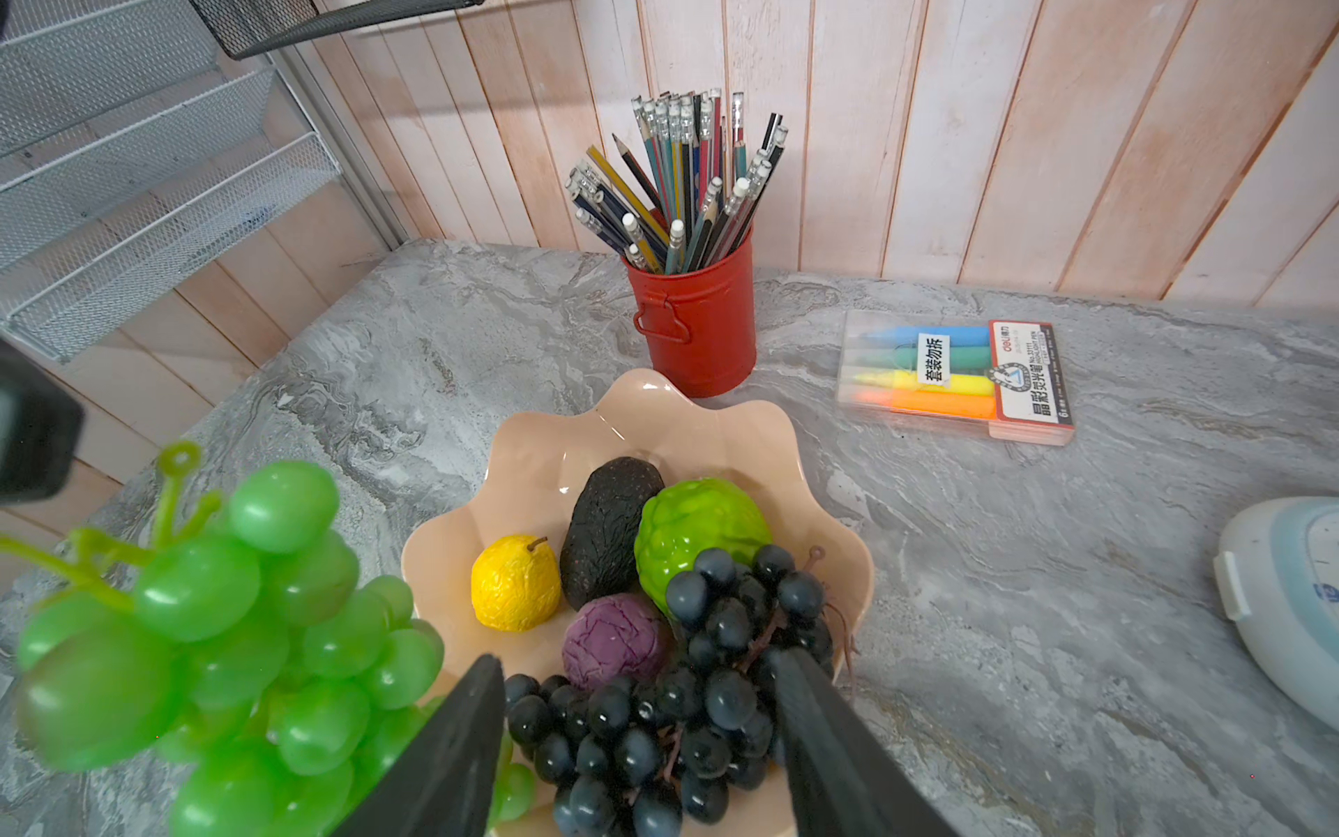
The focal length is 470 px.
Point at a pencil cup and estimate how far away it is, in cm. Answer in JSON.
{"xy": [697, 326], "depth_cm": 33.5}
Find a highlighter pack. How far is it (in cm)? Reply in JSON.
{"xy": [957, 378], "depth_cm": 32.1}
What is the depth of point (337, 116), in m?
0.65
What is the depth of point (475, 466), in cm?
40.2
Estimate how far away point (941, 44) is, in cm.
33.0
